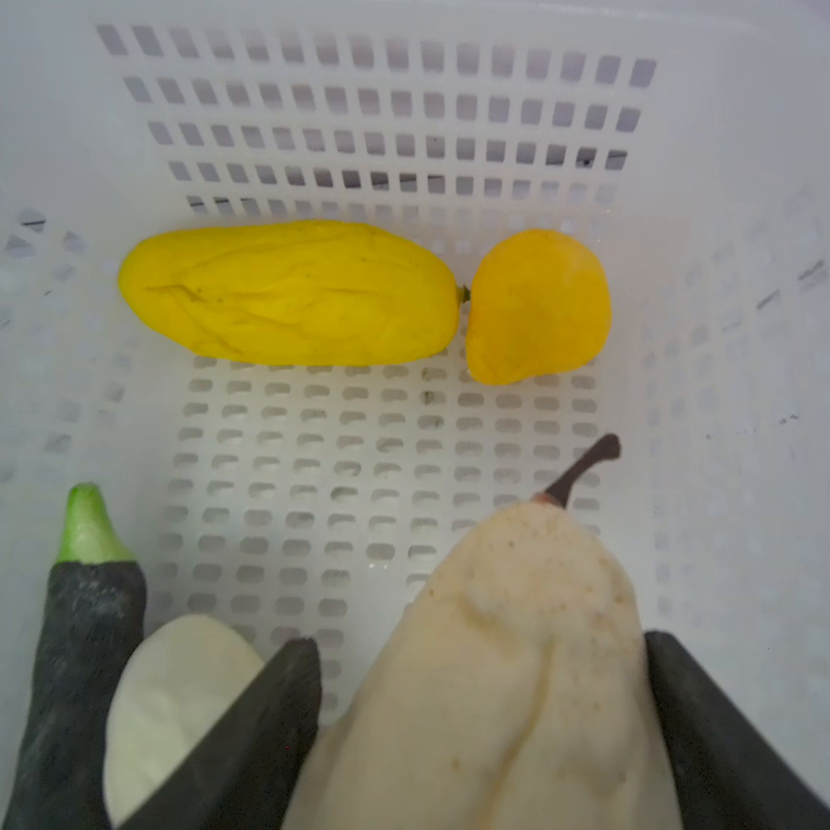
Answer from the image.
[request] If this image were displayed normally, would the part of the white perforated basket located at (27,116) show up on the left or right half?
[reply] Left.
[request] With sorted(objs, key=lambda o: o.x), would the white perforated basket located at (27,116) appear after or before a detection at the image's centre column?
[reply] Before.
